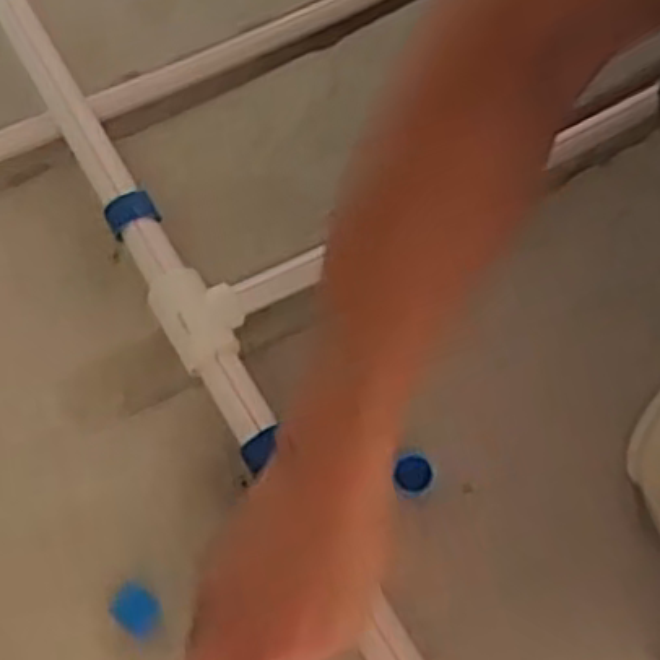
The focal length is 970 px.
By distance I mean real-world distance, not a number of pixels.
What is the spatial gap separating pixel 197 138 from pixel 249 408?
22.3 cm

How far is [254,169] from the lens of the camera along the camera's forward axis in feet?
2.227

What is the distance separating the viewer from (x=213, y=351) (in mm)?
580

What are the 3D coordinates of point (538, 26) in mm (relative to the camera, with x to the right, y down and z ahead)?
(88, -129, 409)

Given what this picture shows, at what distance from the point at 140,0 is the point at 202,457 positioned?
14.54 inches

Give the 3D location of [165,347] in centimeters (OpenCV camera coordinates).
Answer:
(-10.8, 1.0, 62.9)

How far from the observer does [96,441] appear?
0.603 metres

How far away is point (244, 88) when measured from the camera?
71.1 cm

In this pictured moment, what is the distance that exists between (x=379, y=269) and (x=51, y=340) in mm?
266

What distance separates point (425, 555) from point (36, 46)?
1.501 ft

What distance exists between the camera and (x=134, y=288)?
64.6 centimetres

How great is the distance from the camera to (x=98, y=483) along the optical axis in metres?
0.594

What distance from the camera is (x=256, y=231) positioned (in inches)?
26.43

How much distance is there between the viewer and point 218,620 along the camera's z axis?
475mm

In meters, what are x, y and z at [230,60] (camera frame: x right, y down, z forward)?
(-0.076, -0.203, 0.712)

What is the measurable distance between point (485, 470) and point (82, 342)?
0.870 feet

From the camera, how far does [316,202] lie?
0.679 meters

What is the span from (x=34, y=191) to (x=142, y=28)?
160 millimetres
